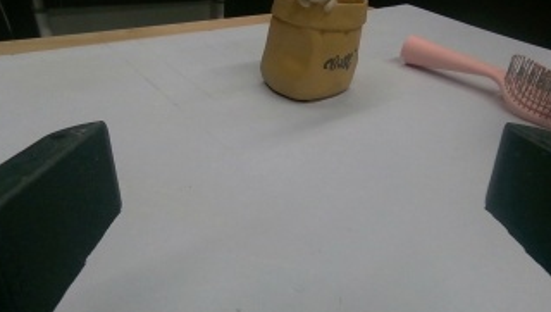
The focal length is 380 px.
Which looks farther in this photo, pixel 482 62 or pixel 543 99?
pixel 482 62

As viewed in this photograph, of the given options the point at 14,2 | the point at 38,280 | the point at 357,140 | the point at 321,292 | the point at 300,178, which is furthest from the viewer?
the point at 14,2

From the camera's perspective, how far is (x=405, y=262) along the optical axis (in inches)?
6.99

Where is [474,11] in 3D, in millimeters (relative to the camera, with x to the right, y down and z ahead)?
(417, -303, 769)

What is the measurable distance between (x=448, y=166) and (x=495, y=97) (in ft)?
0.529

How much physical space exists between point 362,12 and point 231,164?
164 mm

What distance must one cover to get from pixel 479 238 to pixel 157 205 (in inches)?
6.75

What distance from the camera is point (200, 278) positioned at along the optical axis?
0.526 ft

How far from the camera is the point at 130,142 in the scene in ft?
0.790

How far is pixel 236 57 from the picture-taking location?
38.1 cm

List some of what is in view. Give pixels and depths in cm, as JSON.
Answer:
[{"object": "tan pouch", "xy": [314, 43], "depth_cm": 28.3}]

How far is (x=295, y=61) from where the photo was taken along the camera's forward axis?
293mm

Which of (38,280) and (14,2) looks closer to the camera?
(38,280)

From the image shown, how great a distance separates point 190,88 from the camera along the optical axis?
1.022 feet

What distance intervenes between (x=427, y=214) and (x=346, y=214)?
48 mm

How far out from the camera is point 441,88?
0.364 m

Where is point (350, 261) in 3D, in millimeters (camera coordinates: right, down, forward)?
(36, 50, 176)

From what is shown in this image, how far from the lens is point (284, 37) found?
292 mm
